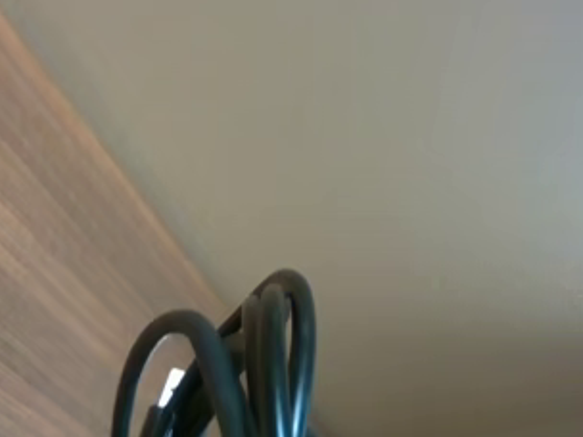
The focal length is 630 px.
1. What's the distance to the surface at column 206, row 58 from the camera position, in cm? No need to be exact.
About 49cm
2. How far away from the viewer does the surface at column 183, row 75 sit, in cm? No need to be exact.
About 49cm
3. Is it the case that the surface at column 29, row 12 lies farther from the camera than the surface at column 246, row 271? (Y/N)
N
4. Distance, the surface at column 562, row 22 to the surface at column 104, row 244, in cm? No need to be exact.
About 39cm
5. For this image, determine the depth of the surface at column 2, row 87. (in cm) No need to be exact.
About 41cm
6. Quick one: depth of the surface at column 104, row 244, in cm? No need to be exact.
About 47cm
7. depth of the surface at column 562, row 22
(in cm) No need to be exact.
About 48cm
